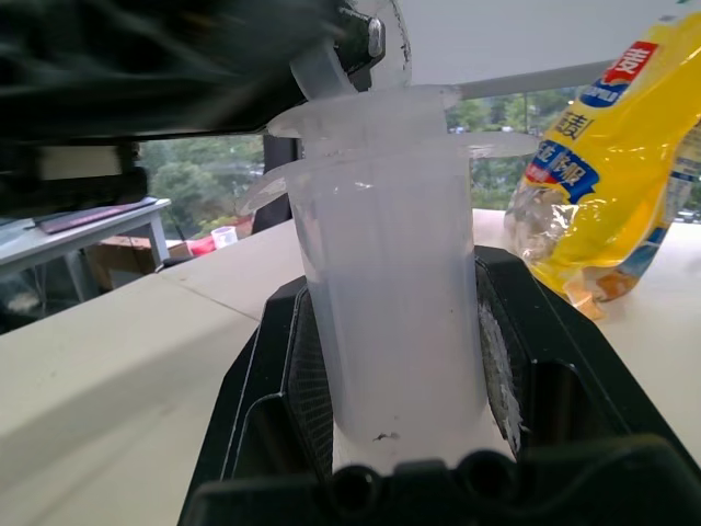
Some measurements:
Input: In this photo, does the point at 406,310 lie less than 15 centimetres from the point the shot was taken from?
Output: yep
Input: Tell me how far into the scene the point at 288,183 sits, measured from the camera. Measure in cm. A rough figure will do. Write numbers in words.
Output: eight centimetres
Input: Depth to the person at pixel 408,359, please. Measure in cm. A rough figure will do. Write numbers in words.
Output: not visible
